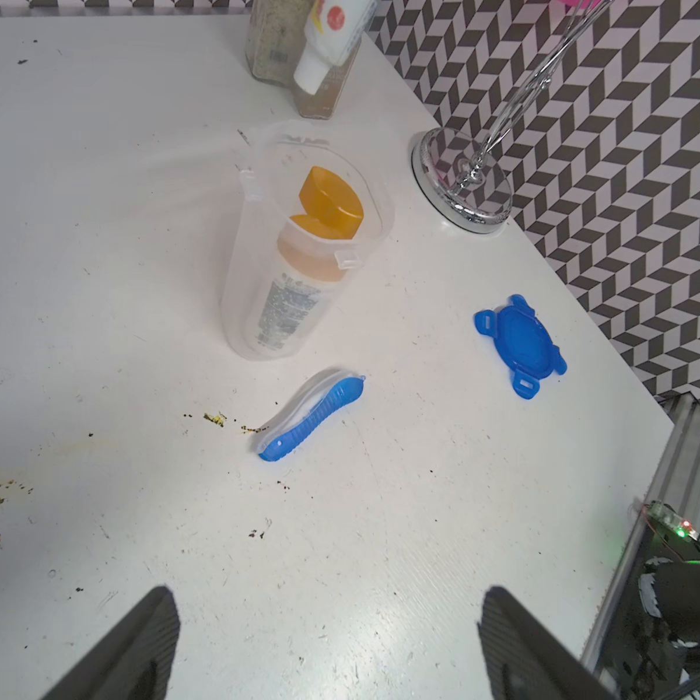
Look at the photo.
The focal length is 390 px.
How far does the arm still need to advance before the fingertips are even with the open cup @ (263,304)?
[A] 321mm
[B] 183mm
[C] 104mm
B
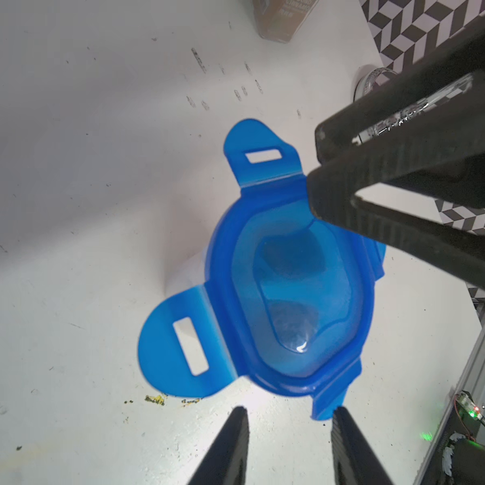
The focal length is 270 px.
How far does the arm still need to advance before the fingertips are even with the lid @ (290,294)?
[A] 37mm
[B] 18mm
A
